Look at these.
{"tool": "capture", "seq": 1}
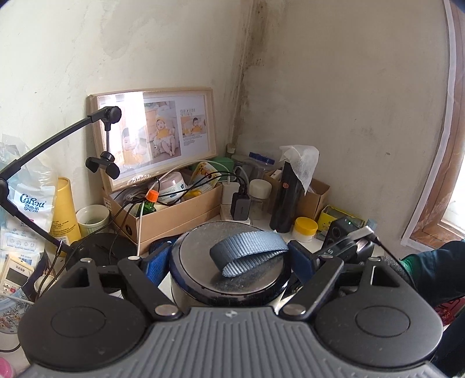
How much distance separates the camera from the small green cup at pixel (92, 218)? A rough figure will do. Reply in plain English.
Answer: The small green cup at pixel (92, 218) appears at a camera distance of 464mm.
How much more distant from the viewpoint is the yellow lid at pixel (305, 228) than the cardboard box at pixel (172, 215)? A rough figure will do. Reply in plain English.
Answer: With the cardboard box at pixel (172, 215) set to zero depth, the yellow lid at pixel (305, 228) sits at 88mm.
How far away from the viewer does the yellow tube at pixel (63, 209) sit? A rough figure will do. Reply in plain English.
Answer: The distance from the camera to the yellow tube at pixel (63, 209) comes out to 336mm.
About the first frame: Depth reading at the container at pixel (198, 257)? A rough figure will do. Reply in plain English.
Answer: The container at pixel (198, 257) has a depth from the camera of 112mm.
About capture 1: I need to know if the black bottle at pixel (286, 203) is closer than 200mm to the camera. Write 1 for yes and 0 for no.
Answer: 0
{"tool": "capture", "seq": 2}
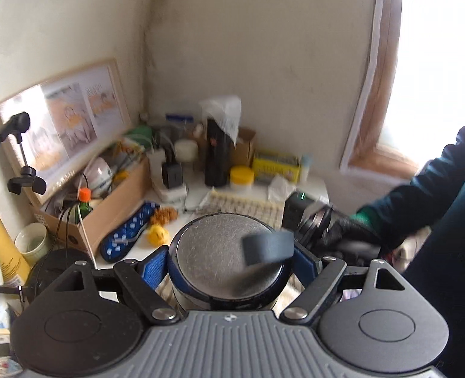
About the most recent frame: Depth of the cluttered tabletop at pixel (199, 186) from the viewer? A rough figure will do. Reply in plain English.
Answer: Measured from the camera, the cluttered tabletop at pixel (199, 186) is 613mm away.
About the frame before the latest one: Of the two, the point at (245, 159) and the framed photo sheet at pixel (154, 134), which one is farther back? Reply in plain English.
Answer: When the point at (245, 159) and the framed photo sheet at pixel (154, 134) are compared by camera distance, the farther is the point at (245, 159).
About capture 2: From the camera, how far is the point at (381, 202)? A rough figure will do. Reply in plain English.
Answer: The point at (381, 202) sits 320mm from the camera.
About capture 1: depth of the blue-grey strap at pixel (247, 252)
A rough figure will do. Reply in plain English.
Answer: The camera sees the blue-grey strap at pixel (247, 252) at a depth of 104mm.
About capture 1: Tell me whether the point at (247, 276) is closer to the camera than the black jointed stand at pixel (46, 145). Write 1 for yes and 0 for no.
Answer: 1
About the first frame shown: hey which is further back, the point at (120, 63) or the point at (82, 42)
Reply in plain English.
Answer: Ranking the point at (120, 63) and the point at (82, 42) by depth, the farther comes out as the point at (120, 63).
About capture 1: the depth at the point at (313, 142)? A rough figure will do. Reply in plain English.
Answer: From the lens, the point at (313, 142) is about 658mm away.
